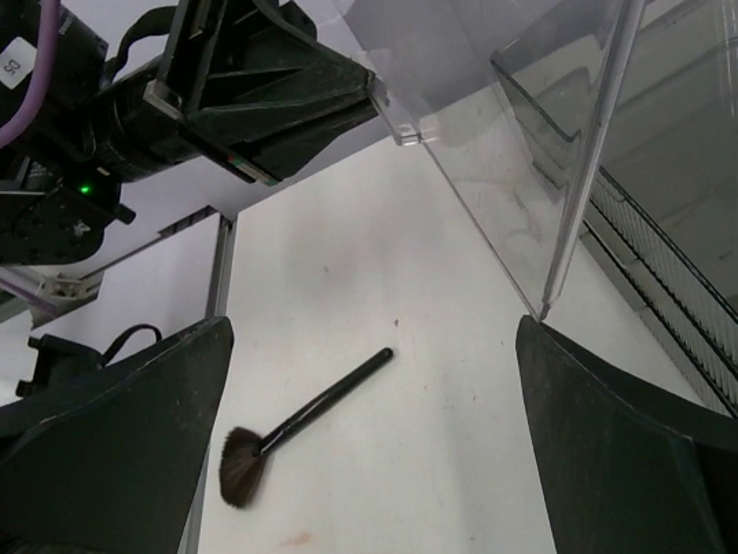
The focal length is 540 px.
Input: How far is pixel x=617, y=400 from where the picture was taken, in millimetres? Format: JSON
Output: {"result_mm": 85}
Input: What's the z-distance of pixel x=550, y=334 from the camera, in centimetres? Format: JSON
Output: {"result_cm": 12.3}
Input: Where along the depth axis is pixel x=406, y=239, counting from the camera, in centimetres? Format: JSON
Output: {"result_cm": 52.3}
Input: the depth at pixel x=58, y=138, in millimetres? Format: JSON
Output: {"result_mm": 300}
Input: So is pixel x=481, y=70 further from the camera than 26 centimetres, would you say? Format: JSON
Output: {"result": false}
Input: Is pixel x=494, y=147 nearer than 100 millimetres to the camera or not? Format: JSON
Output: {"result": false}
